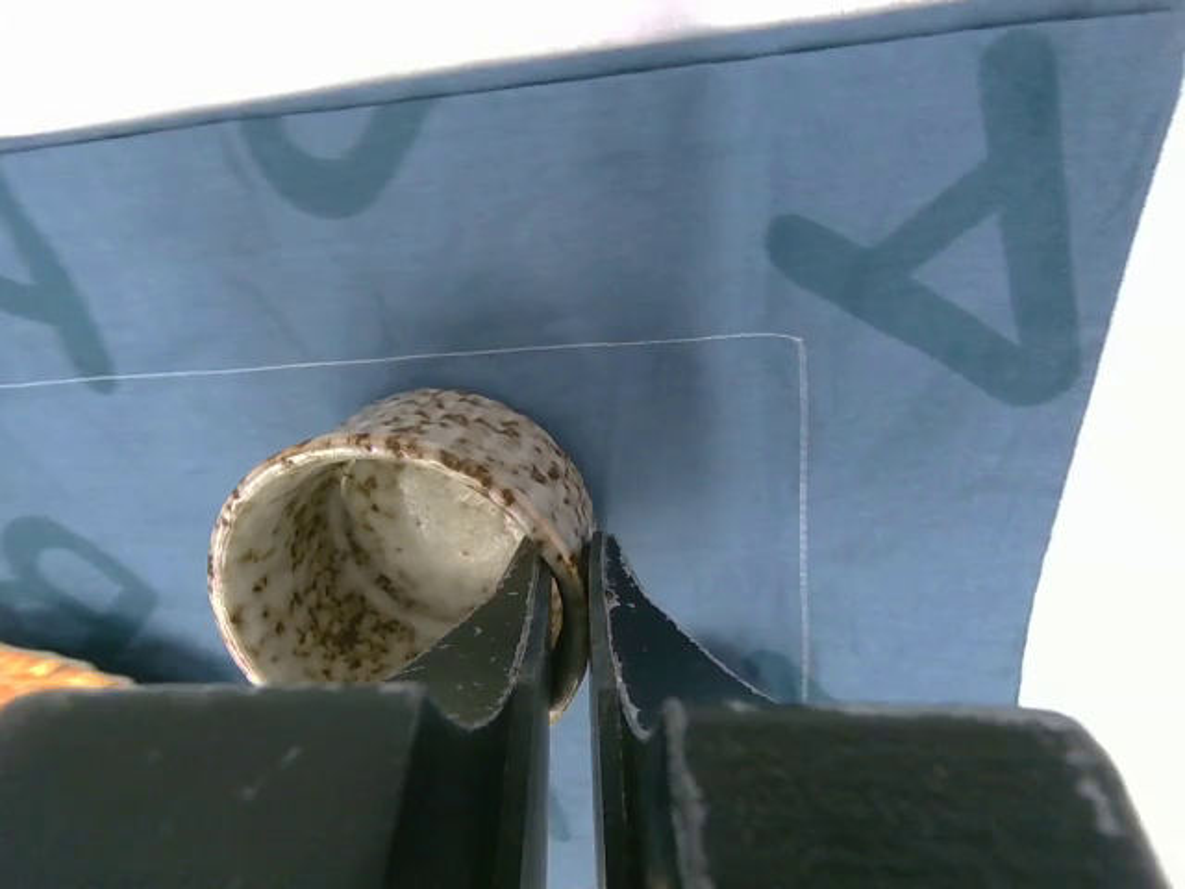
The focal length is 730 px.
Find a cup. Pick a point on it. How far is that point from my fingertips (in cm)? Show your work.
Where the fingertips would meet: at (574, 549), depth ≈ 14.9 cm
Cup: at (363, 538), depth ≈ 16.8 cm
Forward = object depth - fingertip depth = 16.8 - 14.9 = 1.9 cm
Right of the fingertips ≈ -4.9 cm
Down from the fingertips ≈ 0.0 cm
Distance = sqrt(forward^2 + right^2 + down^2) = sqrt(1.9^2 + (-4.9)^2 + 0.0^2) = 5.3 cm
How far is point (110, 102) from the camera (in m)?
0.137
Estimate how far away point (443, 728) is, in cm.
3.5
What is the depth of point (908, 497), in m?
0.151
